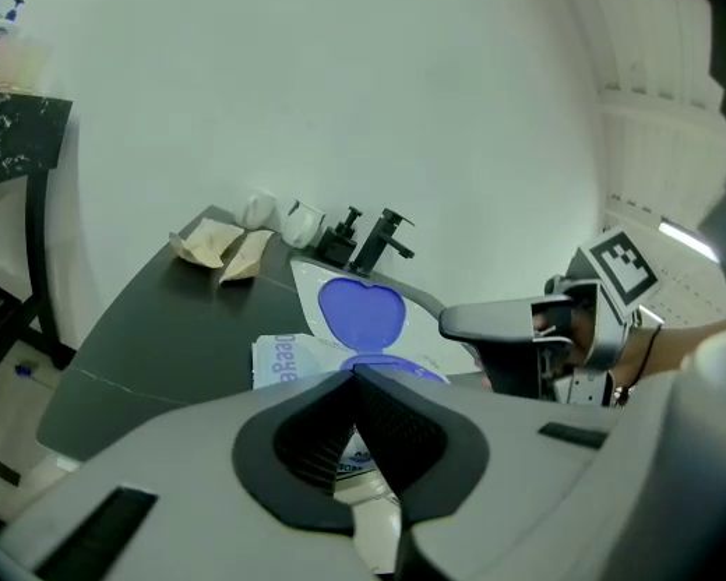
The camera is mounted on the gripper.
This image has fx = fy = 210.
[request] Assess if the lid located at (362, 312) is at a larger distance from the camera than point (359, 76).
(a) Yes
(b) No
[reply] (b)
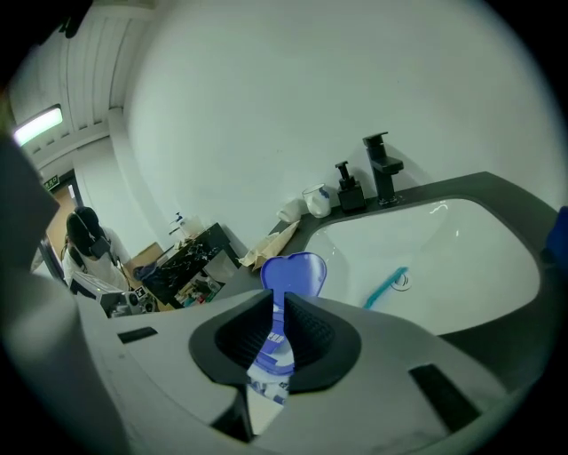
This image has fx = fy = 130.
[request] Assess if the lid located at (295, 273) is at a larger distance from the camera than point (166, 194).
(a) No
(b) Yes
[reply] (a)
